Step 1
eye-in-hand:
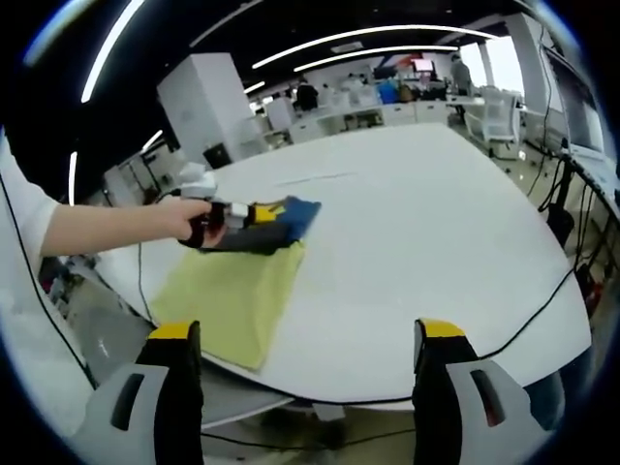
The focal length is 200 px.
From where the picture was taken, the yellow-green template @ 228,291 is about 355 mm away.
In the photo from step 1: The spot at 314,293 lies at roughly 296 mm from the camera.
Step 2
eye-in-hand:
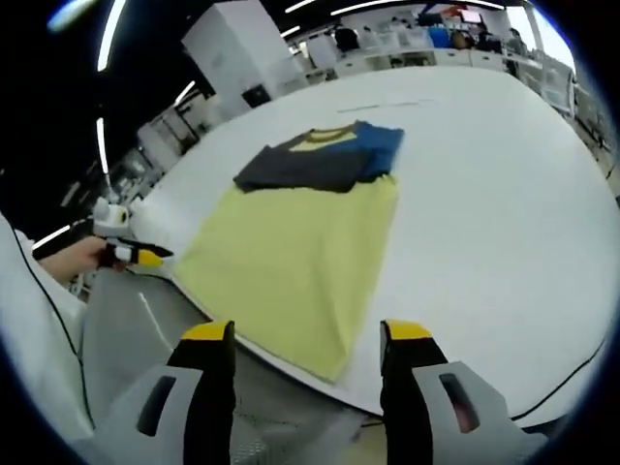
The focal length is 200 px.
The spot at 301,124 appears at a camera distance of 550 mm.
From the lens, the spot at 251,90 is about 2065 mm away.
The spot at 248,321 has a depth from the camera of 209 mm.
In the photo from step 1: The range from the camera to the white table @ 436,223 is 317 mm.
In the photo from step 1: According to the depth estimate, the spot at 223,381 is 220 mm from the camera.
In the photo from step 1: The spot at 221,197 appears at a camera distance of 842 mm.
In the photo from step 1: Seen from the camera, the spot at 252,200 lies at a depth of 678 mm.
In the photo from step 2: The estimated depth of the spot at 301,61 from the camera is 1968 mm.
